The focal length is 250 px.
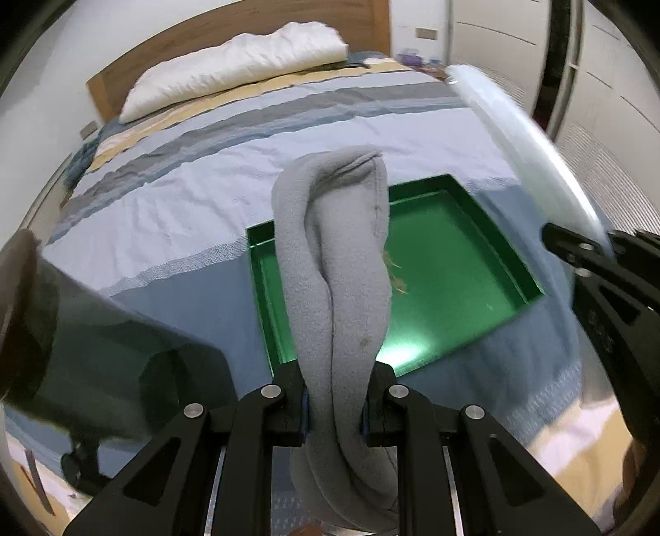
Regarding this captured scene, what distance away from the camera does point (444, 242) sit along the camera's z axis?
0.996ft

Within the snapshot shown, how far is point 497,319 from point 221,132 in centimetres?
73.2

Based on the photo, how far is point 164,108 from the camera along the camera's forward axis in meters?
0.822

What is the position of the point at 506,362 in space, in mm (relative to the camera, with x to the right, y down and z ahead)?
(189, 98, 211)

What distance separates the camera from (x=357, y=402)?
3.08 inches

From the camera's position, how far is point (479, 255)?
0.286 meters

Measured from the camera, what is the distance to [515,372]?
204mm

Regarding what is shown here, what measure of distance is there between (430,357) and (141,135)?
1.241 m

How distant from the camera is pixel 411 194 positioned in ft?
1.126

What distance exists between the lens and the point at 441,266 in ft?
0.931

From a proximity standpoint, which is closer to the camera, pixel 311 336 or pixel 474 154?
pixel 311 336

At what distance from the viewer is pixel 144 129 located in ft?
2.566

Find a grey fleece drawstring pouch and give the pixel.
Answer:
(337,264)

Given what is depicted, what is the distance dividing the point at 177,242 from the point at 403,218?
337 mm

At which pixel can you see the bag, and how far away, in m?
(525,148), 0.137 m

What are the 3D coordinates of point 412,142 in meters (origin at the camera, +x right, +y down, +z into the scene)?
(0.161, -0.249, 0.444)

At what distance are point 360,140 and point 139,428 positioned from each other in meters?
0.586

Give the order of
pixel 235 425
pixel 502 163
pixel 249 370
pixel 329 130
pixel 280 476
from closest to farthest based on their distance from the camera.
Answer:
pixel 235 425, pixel 280 476, pixel 249 370, pixel 502 163, pixel 329 130

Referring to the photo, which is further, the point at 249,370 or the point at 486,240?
the point at 486,240

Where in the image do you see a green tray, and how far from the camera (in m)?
(454, 284), 0.268 m
